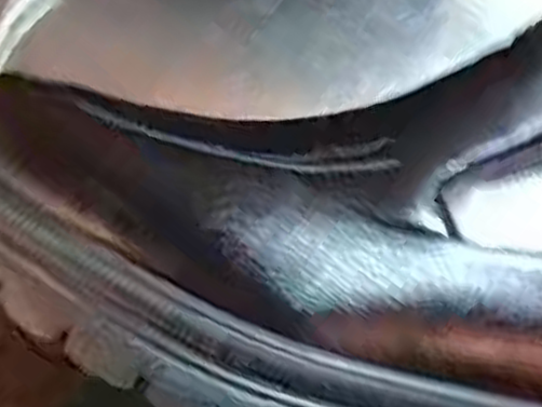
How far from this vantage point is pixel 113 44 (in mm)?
542

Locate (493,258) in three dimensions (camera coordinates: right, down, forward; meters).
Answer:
(0.060, 0.015, 0.226)

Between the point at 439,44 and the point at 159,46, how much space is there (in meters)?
0.18

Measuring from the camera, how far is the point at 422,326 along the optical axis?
229 mm

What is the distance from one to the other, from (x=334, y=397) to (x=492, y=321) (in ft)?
0.15

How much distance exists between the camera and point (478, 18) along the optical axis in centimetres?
53.1

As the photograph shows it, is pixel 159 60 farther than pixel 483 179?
Yes

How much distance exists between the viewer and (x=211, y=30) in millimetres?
546

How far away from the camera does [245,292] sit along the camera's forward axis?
237 mm

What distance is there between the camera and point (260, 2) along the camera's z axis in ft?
1.79

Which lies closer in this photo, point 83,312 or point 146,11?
point 83,312

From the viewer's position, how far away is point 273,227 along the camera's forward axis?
23.8cm

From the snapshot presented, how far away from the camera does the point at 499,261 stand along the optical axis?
0.742 feet

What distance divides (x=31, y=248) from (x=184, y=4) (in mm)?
351

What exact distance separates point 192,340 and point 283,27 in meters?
0.35

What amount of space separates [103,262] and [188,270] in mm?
26

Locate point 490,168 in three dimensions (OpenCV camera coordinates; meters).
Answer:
(0.062, -0.010, 0.236)

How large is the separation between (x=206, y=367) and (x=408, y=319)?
5.4 centimetres

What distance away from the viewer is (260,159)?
24.1 cm

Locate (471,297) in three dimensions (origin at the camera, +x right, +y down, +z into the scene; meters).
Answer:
(0.053, 0.025, 0.227)

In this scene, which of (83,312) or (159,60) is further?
(159,60)
